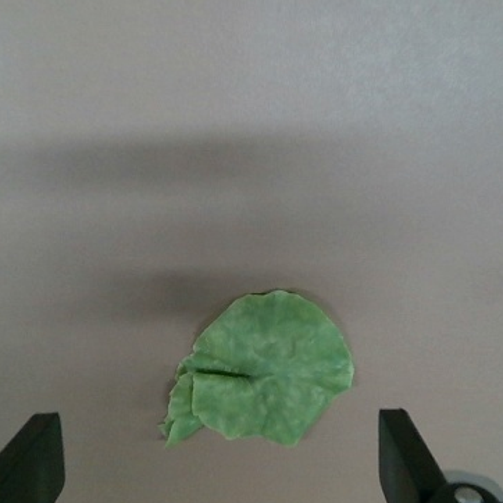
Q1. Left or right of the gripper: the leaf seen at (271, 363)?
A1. Right

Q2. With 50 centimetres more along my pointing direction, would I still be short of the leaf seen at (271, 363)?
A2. No

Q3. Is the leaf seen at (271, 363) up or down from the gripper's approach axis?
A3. Down

